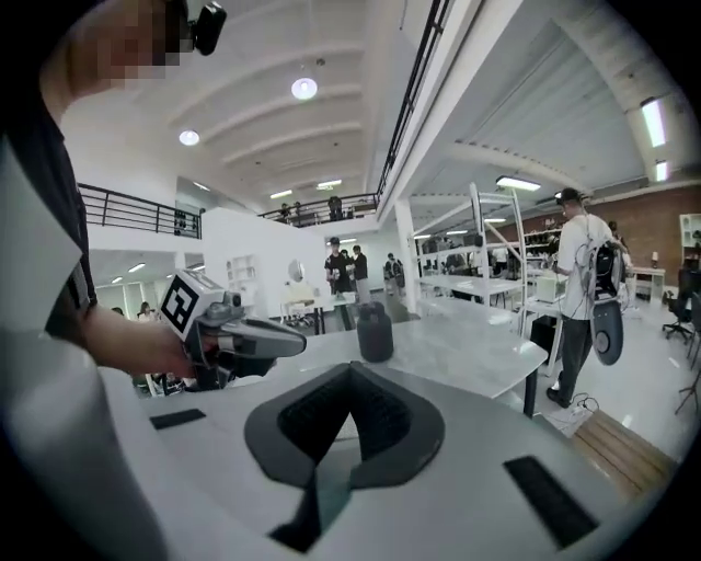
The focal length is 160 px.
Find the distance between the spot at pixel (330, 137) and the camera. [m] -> Looks like 4.902 m.
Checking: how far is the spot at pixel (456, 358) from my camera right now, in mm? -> It's 504 mm away.
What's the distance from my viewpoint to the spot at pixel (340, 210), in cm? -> Around 573.0 cm.
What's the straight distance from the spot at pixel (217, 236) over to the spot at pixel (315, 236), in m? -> They're about 3.048 m apart.
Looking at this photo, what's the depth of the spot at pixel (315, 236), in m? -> 4.218 m or so.
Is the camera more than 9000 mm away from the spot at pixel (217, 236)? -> No
